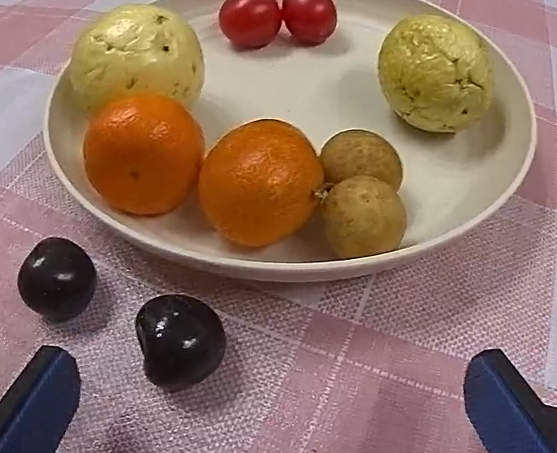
Depth to the cream plate seen at (x=475, y=220), please. I need it in mm. Roughly is fine.
139
Which of the two, pixel (x=520, y=169) or pixel (x=437, y=190), is further from the camera?
pixel (x=437, y=190)
Estimate the distance from the camera to pixel (x=118, y=373). I need it in mm. Roughly is fine.
138
please estimate depth for pixel (x=399, y=351)
I need it in mm. Roughly is fine.
143
Need depth of pixel (x=295, y=144) from the camera. I need it in mm. Roughly is fine.
150
Could you estimate how far pixel (x=187, y=401) is from the camera in mm? Roughly is fine.
133
